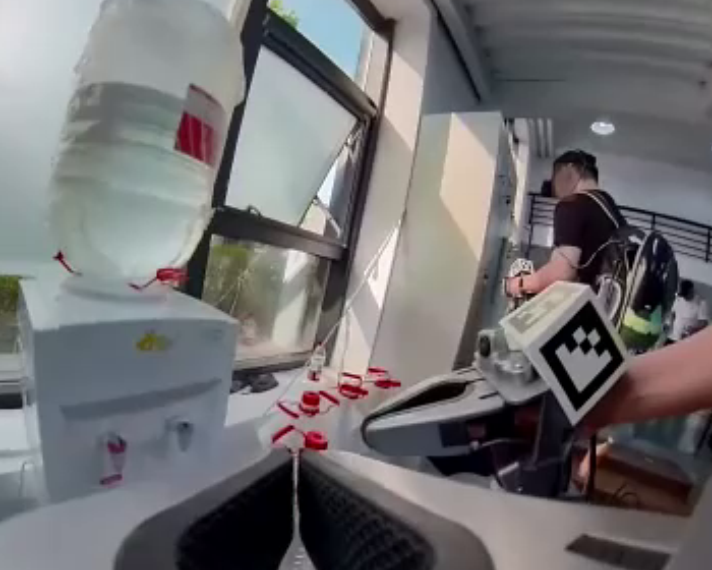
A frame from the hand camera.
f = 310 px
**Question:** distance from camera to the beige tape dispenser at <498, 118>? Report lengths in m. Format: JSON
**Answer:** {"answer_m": null}

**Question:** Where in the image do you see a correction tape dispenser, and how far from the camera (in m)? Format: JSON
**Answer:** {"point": null, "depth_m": null}

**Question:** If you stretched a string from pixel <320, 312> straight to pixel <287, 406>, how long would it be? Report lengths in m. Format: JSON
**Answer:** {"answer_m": 0.86}

